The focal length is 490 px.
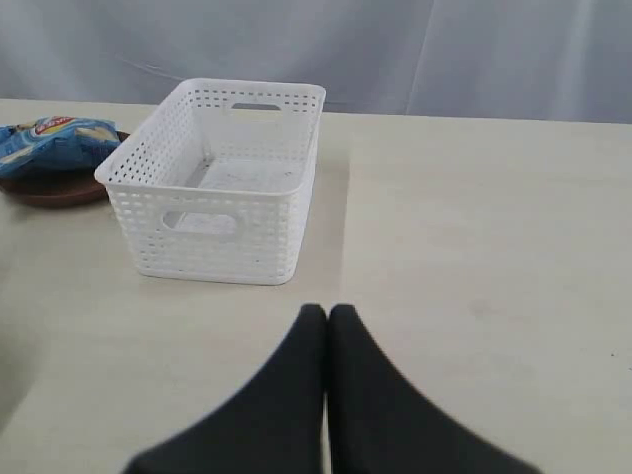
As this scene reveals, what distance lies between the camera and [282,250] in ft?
1.184

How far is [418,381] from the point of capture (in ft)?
1.056

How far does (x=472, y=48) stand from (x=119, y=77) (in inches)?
27.81

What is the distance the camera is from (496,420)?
30.2 cm

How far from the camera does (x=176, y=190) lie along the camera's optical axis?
0.325 metres

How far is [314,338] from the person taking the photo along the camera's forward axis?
0.319 feet

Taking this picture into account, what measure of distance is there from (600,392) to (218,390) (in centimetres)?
24.0

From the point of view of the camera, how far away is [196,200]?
12.98 inches

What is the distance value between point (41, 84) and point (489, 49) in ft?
2.942

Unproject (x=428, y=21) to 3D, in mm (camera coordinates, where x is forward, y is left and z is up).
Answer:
(902, -208, 398)

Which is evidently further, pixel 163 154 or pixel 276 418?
pixel 163 154

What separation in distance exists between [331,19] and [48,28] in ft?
1.797

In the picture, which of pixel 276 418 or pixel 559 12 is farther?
pixel 559 12

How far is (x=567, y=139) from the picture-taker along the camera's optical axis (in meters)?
0.609

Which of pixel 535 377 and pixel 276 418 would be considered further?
pixel 535 377

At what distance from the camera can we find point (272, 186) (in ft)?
1.649

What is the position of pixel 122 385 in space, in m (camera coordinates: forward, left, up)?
(0.315, 0.121, -0.093)
